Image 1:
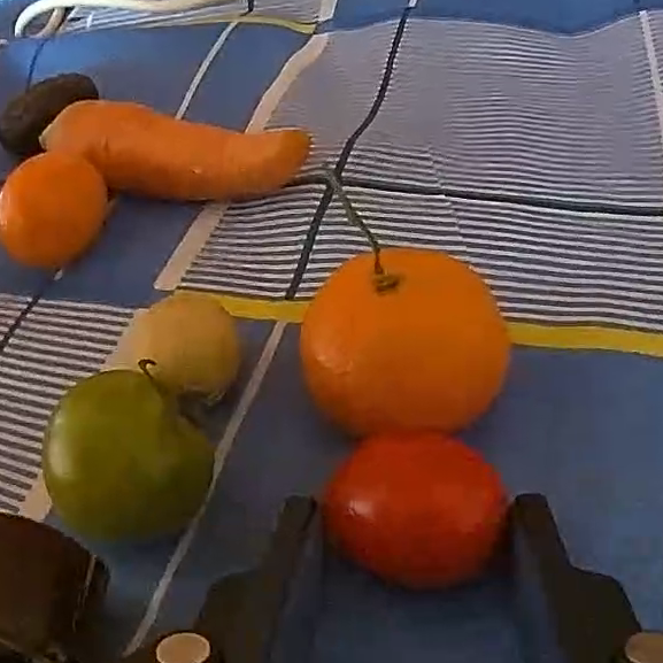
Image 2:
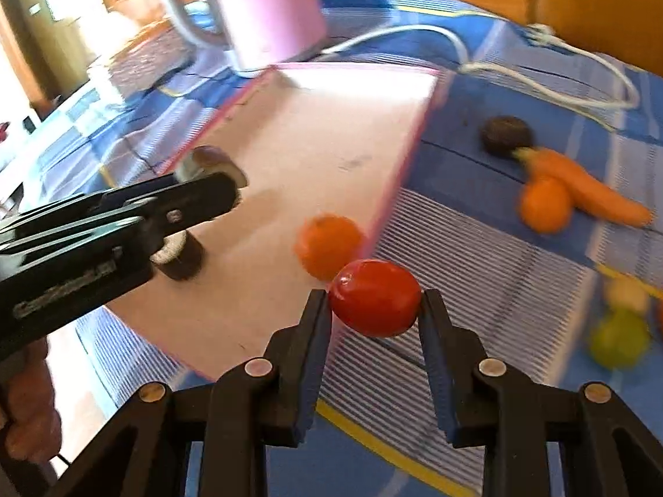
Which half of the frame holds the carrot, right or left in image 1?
Left.
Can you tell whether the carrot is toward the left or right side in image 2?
Right.
